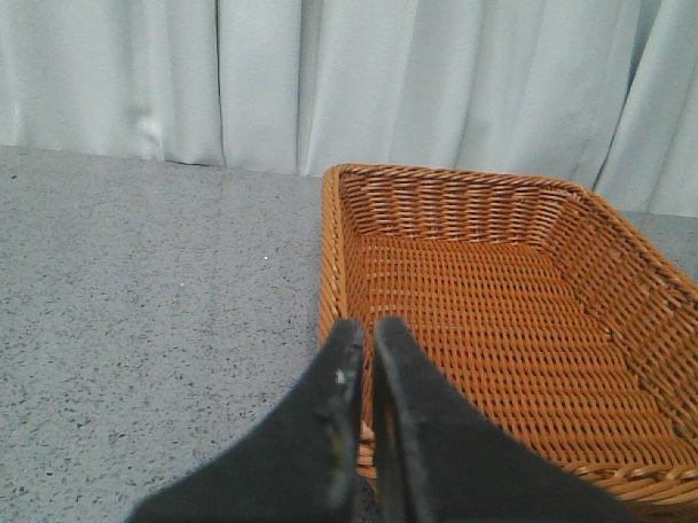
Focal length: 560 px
Question: If you want to line up with the brown basket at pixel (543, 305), is it a left or a right move?
Answer: Right.

Question: If the end effector travels 40 centimetres straight along where it's pointed, does it stop short of the brown basket? Answer yes or no.
Answer: No.

